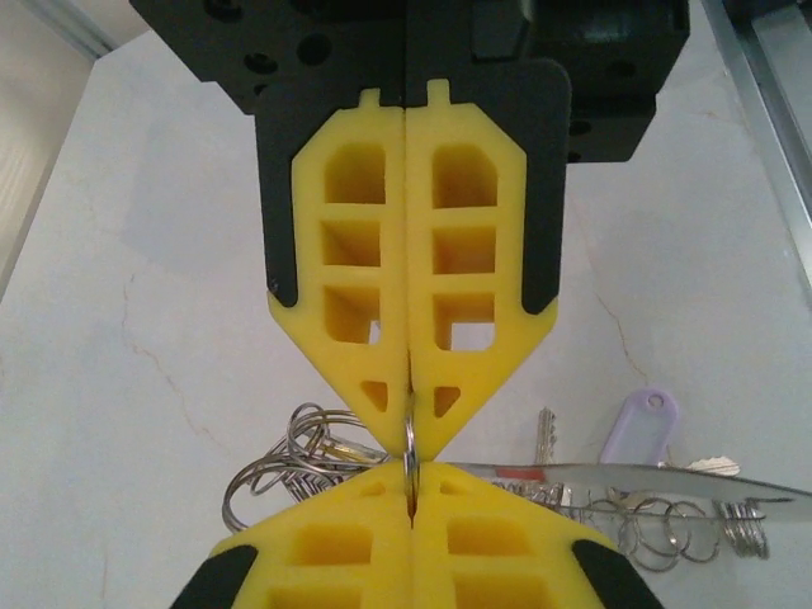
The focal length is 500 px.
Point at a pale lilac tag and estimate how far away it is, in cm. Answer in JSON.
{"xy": [641, 425], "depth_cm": 22.3}
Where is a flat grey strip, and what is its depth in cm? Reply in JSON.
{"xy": [635, 481], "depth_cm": 21.2}
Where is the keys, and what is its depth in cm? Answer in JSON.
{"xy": [546, 438], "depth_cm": 23.9}
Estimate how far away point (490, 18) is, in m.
0.078
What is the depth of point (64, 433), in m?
0.408
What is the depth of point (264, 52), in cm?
9.7
